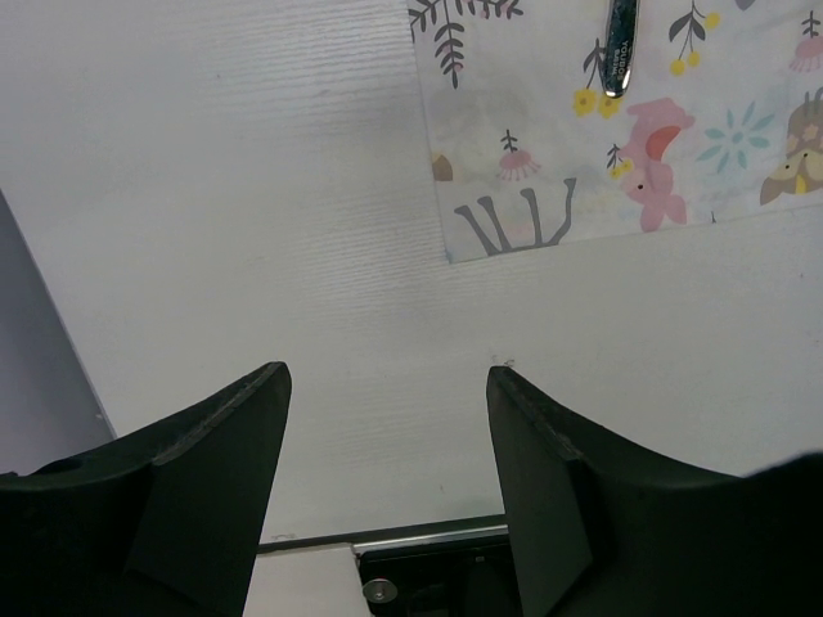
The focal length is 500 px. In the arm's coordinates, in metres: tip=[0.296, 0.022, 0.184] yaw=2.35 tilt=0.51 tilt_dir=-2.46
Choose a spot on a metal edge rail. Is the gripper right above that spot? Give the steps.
Metal edge rail: at (385, 534)
Spot straight below the gripper: (383, 243)
Gap right in the picture ≈ -0.003 m
Gap up in the picture ≈ -0.243 m
Picture right, in the arm's axes = (cos(yaw), sin(yaw)) = (cos(2.35), sin(2.35)) = (-0.703, 0.711)
Picture up, in the arm's axes = (-sin(yaw), cos(yaw)) = (-0.711, -0.703)
Move = gap right × picture right + gap up × picture up = -0.003 × (-0.703, 0.711) + (-0.243) × (-0.711, -0.703) = (0.175, 0.169) m
Goal = tip + move = (0.296, 0.022) + (0.175, 0.169) = (0.471, 0.191) m
Length of the move = √(0.175² + 0.169²) = 0.243 m
Lined up (within 0.02 m)? 0.243 ≥ 0.02, so no
